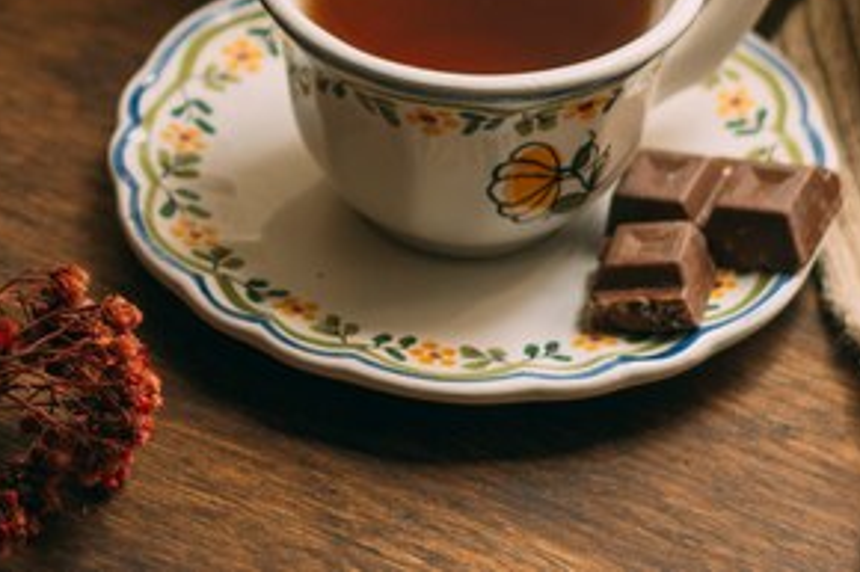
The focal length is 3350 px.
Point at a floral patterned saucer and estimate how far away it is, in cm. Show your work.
Position in the image: (378, 286)
Endpoints: (117, 191), (805, 280)
Size in the image = √((805 − 117)² + (280 − 191)²) = 694 px
Physical size ≈ 14.2 cm
Distance = focal length × physical size / size in the image = 3350 × 14.2 / 694 = 68.5 cm
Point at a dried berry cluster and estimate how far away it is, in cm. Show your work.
Position in the image: (66, 401)
Endpoints: (31, 540), (81, 268)
Size in the image = √((81 − 31)² + (540 − 268)²) = 277 px
Physical size ≈ 5.3 cm
Distance = focal length × physical size / size in the image = 3350 × 5.3 / 277 = 64.1 cm
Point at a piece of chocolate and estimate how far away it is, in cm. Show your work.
Position in the image: (772, 217)
Endpoints: (713, 247), (837, 182)
Size in the image = √((837 − 713)² + (247 − 182)²) = 140 px
Physical size ≈ 2.8 cm
Distance = focal length × physical size / size in the image = 3350 × 2.8 / 140 = 67.0 cm
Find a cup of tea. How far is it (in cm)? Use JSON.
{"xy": [493, 19], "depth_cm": 68.2}
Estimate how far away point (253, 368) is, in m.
0.672
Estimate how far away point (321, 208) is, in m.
0.701
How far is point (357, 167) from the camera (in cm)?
67.2
